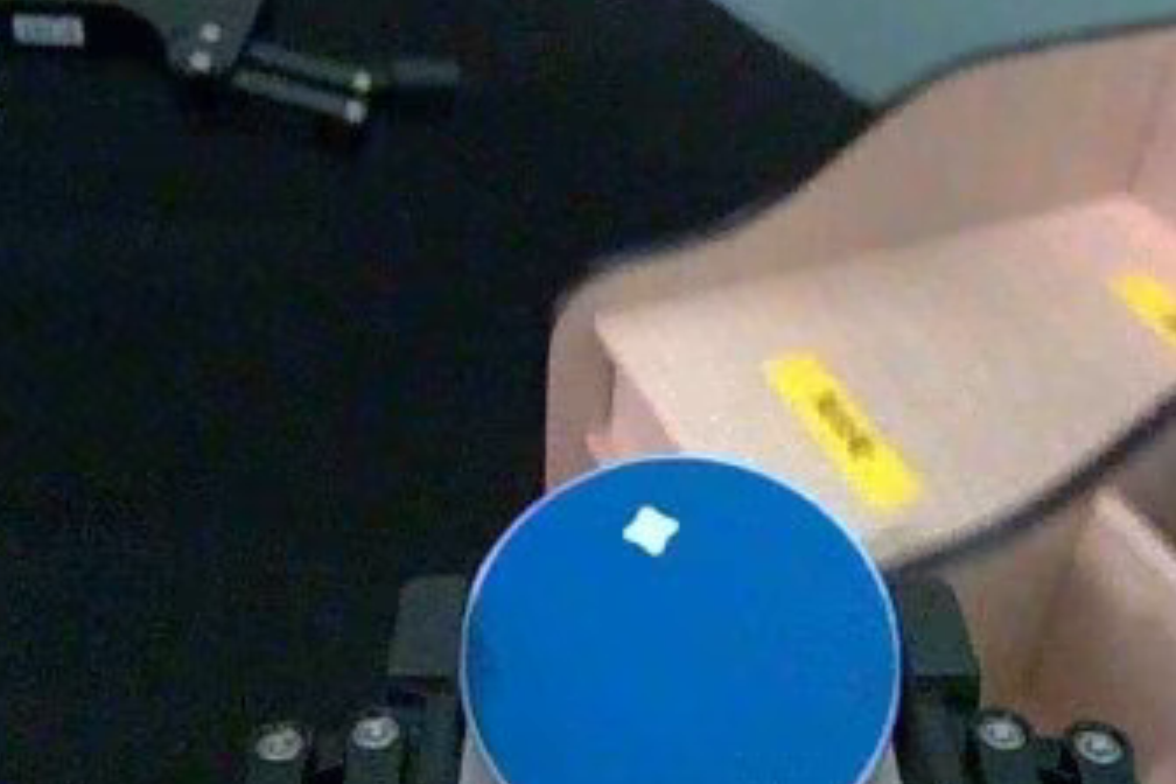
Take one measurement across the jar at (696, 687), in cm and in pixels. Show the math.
Real span ≈ 4.5 cm
Endpoints: (463, 687), (897, 687)
Apparent span = 897 − 463 = 434 px
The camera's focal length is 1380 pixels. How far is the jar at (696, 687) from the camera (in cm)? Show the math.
Distance from the camera = focal length × real span ÷ apparent span = 1380 × 4.5 ÷ 434 = 14.3 cm
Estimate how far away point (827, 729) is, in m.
0.141
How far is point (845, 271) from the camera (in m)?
0.363
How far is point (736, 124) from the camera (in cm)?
59.4
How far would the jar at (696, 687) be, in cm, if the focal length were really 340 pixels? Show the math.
Distance from the camera = focal length × real span ÷ apparent span = 340 × 4.5 ÷ 434 = 3.5 cm
